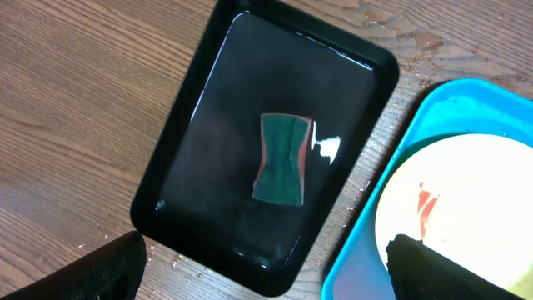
The camera is separated from the sponge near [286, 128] by 269mm.
The left/right gap between the gripper fingers and the sponge measures 19mm right.
